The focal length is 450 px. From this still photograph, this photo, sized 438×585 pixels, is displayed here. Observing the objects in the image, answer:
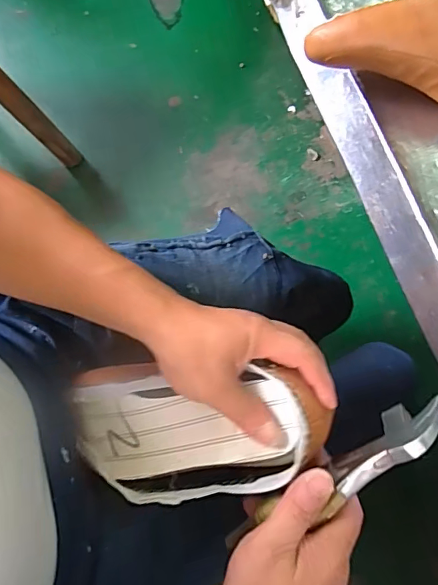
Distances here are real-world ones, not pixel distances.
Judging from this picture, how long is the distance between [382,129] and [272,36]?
102.0 cm

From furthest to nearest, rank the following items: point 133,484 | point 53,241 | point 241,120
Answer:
point 241,120 → point 133,484 → point 53,241

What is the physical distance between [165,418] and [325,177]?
0.873m

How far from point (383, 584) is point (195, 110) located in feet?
3.599

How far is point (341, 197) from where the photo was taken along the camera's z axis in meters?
1.086

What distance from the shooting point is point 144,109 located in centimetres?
118.7

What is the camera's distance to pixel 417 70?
31.4cm

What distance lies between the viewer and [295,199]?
109.4cm

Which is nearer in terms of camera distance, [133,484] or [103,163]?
[133,484]

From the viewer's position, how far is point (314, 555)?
0.318 meters

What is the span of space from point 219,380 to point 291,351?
5.6cm

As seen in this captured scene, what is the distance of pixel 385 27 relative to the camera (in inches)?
11.56

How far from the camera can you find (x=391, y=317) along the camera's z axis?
1010mm

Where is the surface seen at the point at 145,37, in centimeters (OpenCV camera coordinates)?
(-22.2, -77.2, 124.8)

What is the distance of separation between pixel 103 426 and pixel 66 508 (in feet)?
0.263

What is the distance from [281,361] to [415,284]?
12.6cm

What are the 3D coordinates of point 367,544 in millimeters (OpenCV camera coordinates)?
(284, 453, 939)

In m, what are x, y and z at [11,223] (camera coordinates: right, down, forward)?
(-0.149, -0.055, 0.334)

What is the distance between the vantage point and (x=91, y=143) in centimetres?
118.8

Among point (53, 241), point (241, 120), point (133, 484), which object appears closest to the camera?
point (53, 241)

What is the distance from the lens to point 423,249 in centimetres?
34.4

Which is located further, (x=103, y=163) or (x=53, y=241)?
(x=103, y=163)

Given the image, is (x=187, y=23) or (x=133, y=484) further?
(x=187, y=23)
